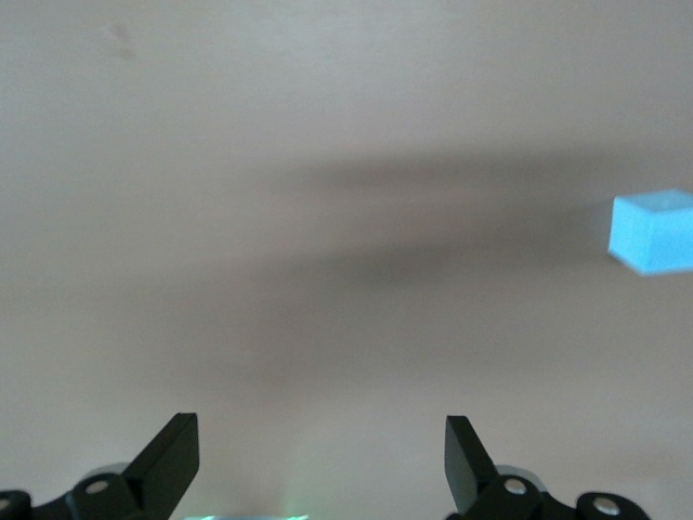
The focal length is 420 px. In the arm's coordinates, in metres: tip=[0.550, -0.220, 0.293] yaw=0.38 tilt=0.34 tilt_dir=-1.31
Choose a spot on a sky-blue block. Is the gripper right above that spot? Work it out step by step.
Sky-blue block: pixel (651, 238)
Spot straight below the gripper: (351, 205)
Gap right in the picture ≈ 0.284 m
Gap up in the picture ≈ -0.021 m
Picture right, in the arm's axes = (cos(yaw), sin(yaw)) = (cos(0.38), sin(0.38)) = (0.929, 0.371)
Picture up, in the arm's axes = (-sin(yaw), cos(yaw)) = (-0.371, 0.929)
Move = gap right × picture right + gap up × picture up = 0.284 × (0.929, 0.371) + (-0.021) × (-0.371, 0.929) = (0.272, 0.086) m
Target = tip + move = (0.550, -0.220) + (0.272, 0.086) = (0.822, -0.134) m
Distance to move = √(0.272² + 0.086²) = 0.285 m
Lined up (within 0.02 m)? 0.285 ≥ 0.02, so no
